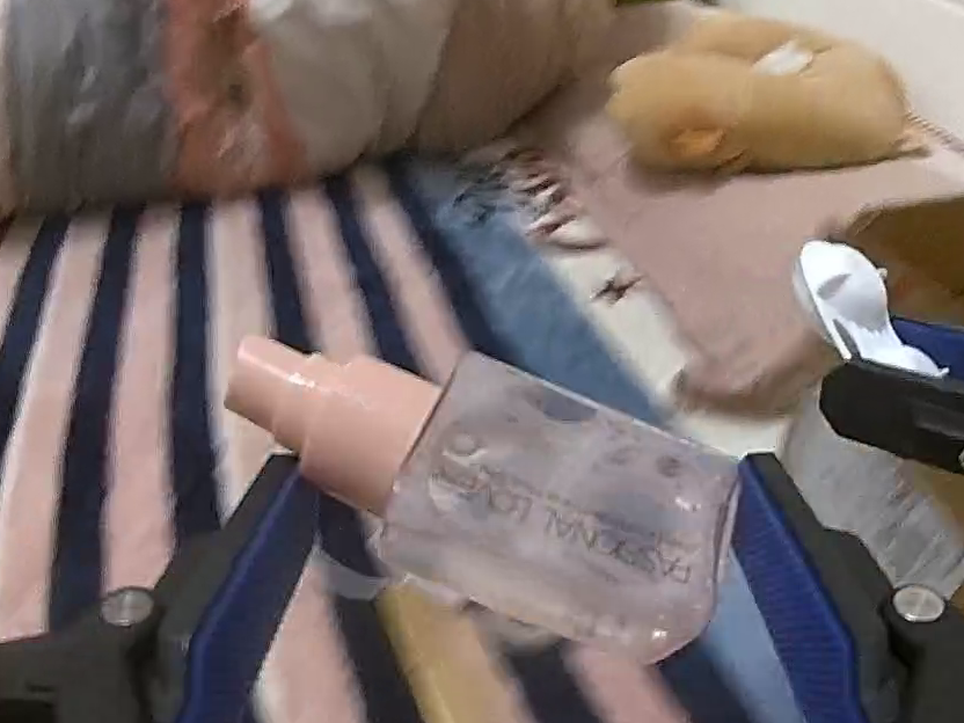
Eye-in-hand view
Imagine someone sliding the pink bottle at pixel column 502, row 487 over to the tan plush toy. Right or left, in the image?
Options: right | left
right
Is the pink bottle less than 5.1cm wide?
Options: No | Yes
Yes
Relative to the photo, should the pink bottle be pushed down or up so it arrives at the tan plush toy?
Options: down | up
up
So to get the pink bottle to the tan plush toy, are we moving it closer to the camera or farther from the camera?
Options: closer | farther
farther
